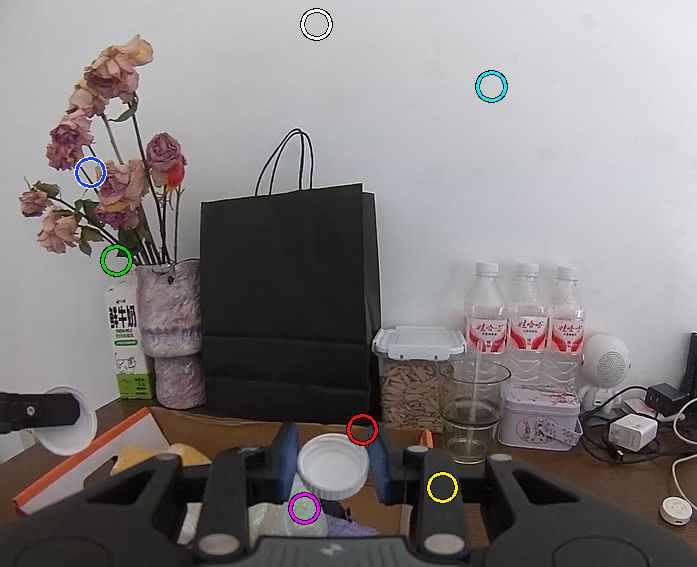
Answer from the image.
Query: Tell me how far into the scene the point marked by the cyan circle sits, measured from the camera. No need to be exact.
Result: ~0.53 m
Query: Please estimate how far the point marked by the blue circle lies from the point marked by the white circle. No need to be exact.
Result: ~0.59 m
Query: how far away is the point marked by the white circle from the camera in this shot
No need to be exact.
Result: ~0.58 m
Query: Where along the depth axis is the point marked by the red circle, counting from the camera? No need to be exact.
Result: ~0.36 m
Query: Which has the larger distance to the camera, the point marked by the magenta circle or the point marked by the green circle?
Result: the point marked by the green circle
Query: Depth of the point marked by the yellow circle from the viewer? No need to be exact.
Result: ~0.07 m
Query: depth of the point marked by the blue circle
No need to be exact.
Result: ~0.72 m
